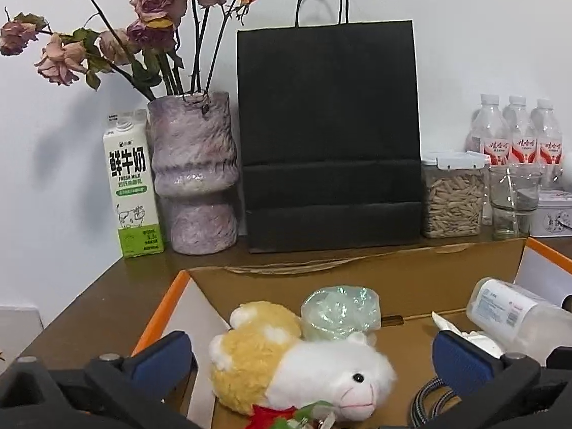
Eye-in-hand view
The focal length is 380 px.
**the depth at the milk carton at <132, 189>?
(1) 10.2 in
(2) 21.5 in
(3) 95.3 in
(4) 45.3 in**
2

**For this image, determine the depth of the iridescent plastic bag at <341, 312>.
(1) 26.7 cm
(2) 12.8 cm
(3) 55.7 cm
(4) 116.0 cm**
1

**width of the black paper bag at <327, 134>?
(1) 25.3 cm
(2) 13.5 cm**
1

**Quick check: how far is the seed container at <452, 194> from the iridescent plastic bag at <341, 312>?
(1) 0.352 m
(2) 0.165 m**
1

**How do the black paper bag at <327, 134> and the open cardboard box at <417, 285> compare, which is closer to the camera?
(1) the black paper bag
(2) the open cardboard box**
2

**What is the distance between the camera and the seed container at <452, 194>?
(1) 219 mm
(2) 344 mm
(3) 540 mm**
3

